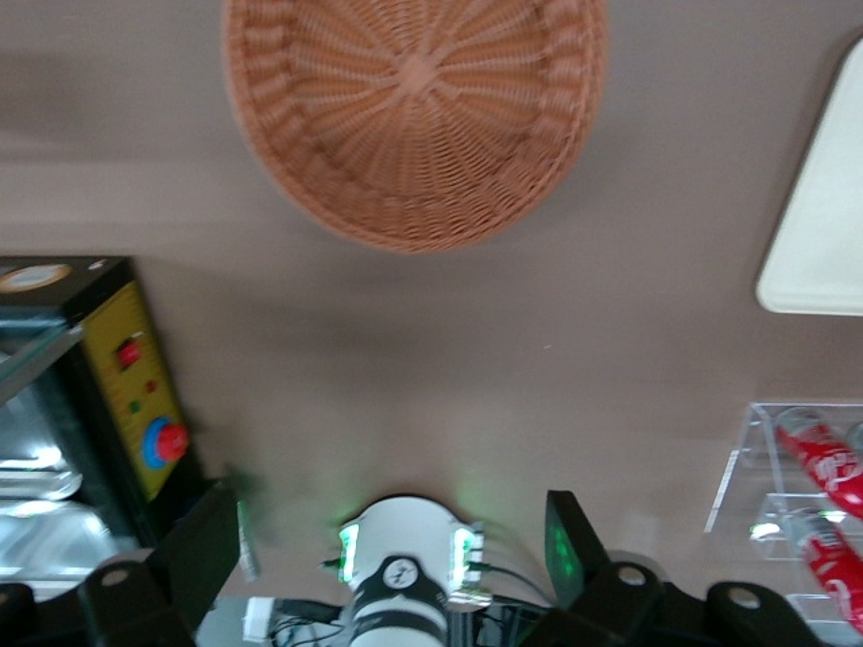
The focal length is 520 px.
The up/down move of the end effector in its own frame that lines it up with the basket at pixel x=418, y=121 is 18 cm up.
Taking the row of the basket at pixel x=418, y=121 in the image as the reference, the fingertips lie below it.
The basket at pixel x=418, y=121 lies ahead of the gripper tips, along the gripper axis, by 33 cm.
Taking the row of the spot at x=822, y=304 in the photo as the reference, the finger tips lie below it.
